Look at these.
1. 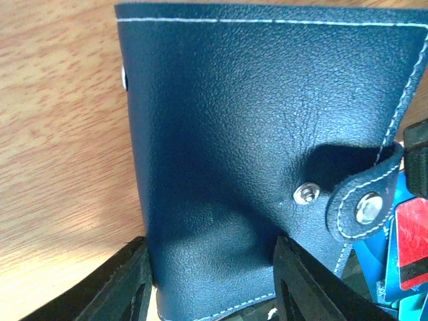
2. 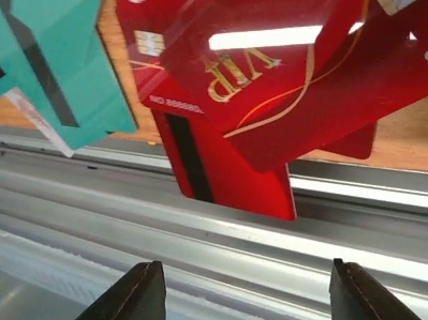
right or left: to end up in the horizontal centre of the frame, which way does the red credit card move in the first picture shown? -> left
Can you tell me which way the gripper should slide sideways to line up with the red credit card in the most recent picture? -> right
